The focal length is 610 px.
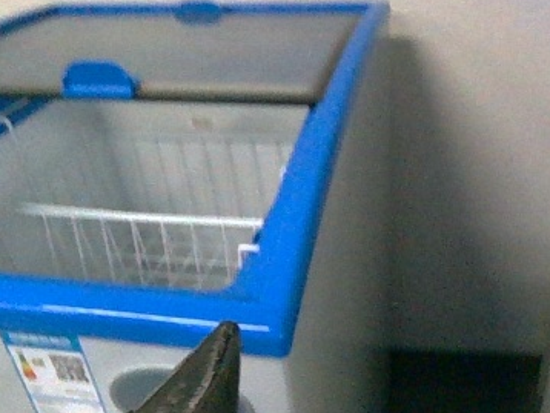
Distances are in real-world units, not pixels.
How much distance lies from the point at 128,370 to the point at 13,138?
19.64 inches

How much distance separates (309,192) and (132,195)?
2.127ft

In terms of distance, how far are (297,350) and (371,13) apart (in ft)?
1.66

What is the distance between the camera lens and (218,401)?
8.8cm

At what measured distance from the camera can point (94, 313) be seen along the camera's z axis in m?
0.43

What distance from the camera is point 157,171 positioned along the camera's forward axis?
104.0 cm

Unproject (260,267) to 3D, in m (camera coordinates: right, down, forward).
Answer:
(-0.009, 0.043, 0.435)

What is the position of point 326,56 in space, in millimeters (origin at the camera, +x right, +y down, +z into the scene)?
(58, -169, 686)

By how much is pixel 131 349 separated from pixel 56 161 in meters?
0.55

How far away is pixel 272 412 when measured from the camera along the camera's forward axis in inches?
17.03

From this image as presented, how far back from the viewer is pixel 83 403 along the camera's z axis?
48.1 centimetres

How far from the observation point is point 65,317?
43.4 cm

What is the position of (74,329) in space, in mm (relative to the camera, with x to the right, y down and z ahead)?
(-137, 85, 437)

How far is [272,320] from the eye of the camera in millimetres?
396

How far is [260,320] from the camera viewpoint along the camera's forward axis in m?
0.40

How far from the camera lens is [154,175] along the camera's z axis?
1.05 metres
